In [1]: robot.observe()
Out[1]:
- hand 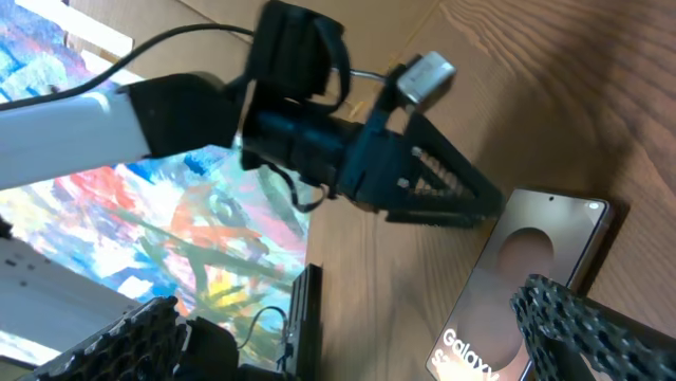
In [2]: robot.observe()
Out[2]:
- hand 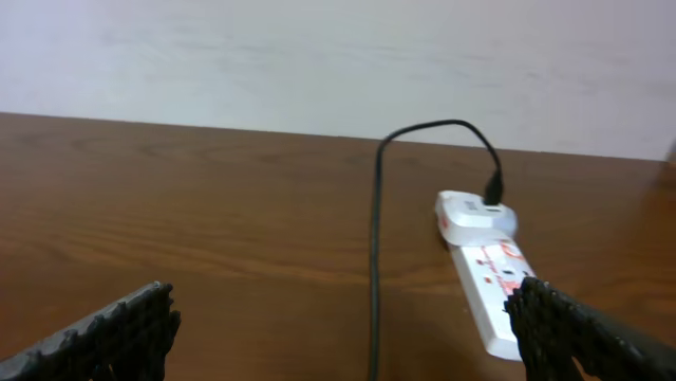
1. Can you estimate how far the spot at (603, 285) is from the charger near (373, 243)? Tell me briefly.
roughly 23.1 cm
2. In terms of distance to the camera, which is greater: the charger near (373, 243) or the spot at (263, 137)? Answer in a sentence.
It's the spot at (263, 137).
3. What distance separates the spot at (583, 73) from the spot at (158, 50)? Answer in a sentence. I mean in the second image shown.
My estimate is 69.3 cm.
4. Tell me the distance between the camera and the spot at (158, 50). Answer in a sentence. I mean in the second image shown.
The camera is 56.0 cm from the spot at (158, 50).
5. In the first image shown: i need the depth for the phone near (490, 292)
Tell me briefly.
Approximately 24.5 cm.
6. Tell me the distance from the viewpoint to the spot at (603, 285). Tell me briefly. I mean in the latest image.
Estimated at 33.7 cm.
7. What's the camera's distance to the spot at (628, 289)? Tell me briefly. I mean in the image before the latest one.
Maybe 18.2 cm.
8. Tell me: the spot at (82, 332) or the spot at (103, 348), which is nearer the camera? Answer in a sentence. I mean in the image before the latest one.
The spot at (103, 348) is closest.
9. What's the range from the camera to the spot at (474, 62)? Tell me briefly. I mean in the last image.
Somewhere near 54.8 cm.
